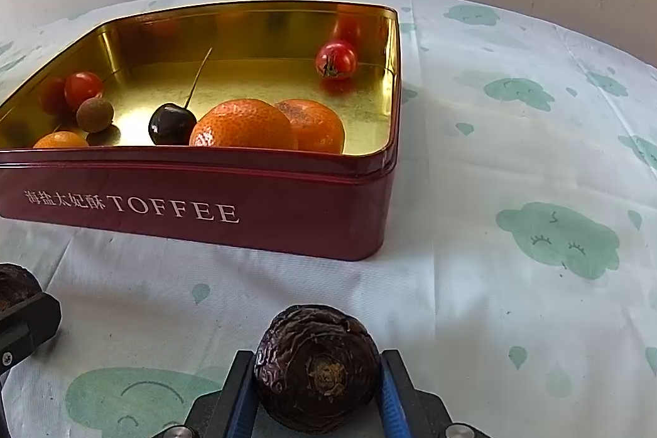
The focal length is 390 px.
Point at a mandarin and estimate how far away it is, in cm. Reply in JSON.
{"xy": [240, 122], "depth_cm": 12.8}
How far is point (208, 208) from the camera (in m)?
0.143
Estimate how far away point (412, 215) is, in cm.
16.8
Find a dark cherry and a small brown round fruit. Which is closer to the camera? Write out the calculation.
Dark cherry: at (169, 127), depth ≈ 18.6 cm
Small brown round fruit: at (316, 369), depth ≈ 10.3 cm
Compare the depths: 10.3 < 18.6
Closer: small brown round fruit
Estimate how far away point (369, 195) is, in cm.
12.7
